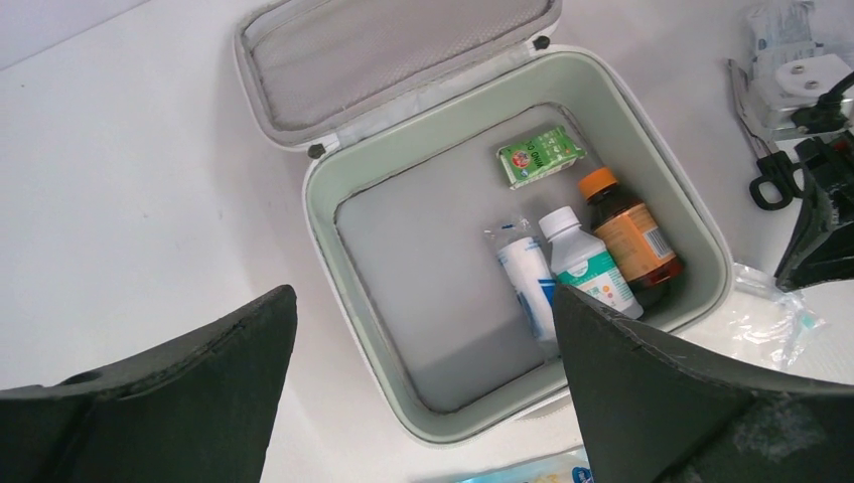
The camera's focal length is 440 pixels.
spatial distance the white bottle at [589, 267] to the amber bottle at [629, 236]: 4 centimetres
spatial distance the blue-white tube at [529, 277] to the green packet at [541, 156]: 11 centimetres
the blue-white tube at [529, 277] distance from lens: 34 centimetres
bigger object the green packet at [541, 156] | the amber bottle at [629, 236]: the amber bottle
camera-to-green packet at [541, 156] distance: 37 centimetres
